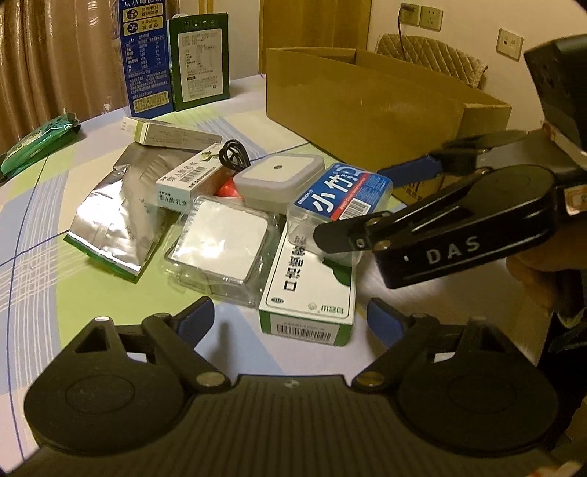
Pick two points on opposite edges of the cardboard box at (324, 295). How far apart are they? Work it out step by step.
True size ≈ 5.4 cm
Endpoints: (268, 278), (355, 305)
Size in the image = √((355 − 268)² + (305 − 278)²) = 91 px
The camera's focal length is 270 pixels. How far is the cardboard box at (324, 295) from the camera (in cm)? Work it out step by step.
Distance = focal length × true size / size in the image = 270 × 5.4 / 91 = 16.0 cm
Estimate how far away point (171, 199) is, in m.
0.218
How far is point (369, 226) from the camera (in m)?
0.125
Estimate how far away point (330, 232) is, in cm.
15.1
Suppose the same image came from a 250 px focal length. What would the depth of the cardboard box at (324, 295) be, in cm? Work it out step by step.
Distance = focal length × true size / size in the image = 250 × 5.4 / 91 = 14.8 cm
